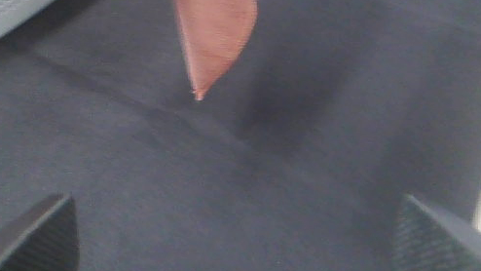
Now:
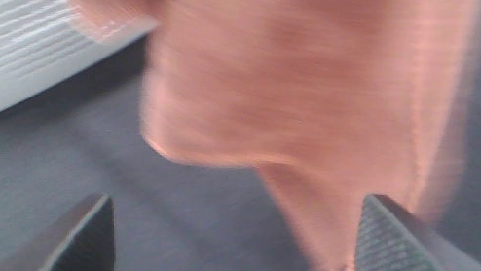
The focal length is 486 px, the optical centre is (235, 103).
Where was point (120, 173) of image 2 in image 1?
[81, 78]
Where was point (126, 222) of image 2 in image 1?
[92, 109]
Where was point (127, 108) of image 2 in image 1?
[79, 35]
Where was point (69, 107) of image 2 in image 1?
[33, 41]
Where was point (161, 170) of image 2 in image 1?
[113, 72]
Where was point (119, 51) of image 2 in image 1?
out of view
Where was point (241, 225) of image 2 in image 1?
[179, 97]
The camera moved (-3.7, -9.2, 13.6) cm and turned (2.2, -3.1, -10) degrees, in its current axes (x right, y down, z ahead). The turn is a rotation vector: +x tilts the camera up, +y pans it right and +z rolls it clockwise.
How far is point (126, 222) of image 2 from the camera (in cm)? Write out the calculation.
In image 1: (92, 109)
Lens distortion: small
Corrected for the turn = (92, 109) rotated by (-2.2, 3.1, 10) degrees = (119, 105)
Disparity in y = 105 - 222 = -117 px
Pixels from centre = 105 - 103 = 2 px
Depth = (focal length * move down - pixels from centre * move ahead) / disparity = (486 * (-9.2) - 2 * 13.6) / (-117) = (-4471.2 - 27.2) / (-117) = -4498.4 / (-117) = 38.4 cm
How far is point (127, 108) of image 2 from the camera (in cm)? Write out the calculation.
In image 1: (79, 35)
Lens distortion: small
Corrected for the turn = (79, 35) rotated by (-2.2, 3.1, 10) degrees = (120, 32)
Disparity in y = 32 - 108 = -76 px
Pixels from centre = 32 - 103 = -71 px
Depth = (focal length * move down - pixels from centre * move ahead) / disparity = (486 * (-9.2) - (-71) * 13.6) / (-76) = (-4471.2 - (-965.6)) / (-76) = -3505.6 / (-76) = 46.1 cm
